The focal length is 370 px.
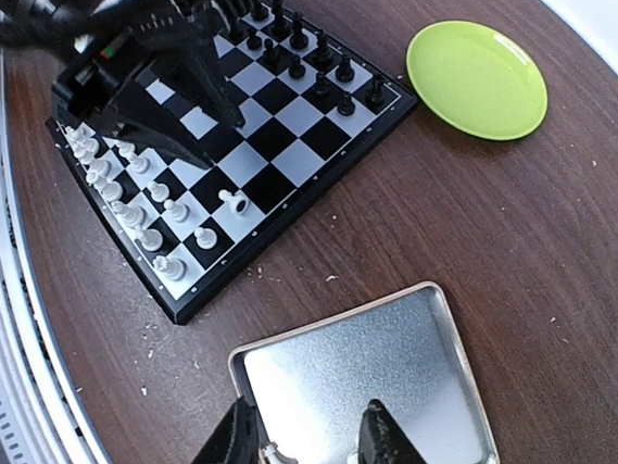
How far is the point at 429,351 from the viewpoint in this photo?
261 millimetres

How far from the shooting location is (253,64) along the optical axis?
325 millimetres

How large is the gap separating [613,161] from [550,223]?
13.0cm

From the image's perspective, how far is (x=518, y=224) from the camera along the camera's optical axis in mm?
287

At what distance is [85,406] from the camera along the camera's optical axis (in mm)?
259

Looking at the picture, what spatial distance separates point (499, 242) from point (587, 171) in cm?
14.1

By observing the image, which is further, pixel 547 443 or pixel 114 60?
pixel 547 443

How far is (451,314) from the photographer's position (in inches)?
10.17

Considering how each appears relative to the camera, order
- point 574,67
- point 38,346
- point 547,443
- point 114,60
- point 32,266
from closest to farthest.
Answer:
point 114,60 < point 547,443 < point 38,346 < point 32,266 < point 574,67

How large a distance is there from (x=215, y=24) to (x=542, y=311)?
0.310m

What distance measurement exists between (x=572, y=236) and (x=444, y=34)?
241 mm

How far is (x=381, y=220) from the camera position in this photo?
294mm

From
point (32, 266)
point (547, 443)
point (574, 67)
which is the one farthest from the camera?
point (574, 67)

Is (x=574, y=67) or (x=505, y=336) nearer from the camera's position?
(x=505, y=336)

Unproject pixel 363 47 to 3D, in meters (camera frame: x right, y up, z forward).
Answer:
(0.057, 0.190, 0.346)

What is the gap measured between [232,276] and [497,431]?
0.249 metres

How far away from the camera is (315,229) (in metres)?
0.294

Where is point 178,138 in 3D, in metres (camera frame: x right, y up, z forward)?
(-0.073, 0.052, 0.194)

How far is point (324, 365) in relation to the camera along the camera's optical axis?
263 millimetres

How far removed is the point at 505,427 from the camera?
0.241m

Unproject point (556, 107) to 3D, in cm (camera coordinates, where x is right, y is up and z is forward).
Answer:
(26.7, 13.1, 31.9)

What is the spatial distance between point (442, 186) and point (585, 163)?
17.2 cm
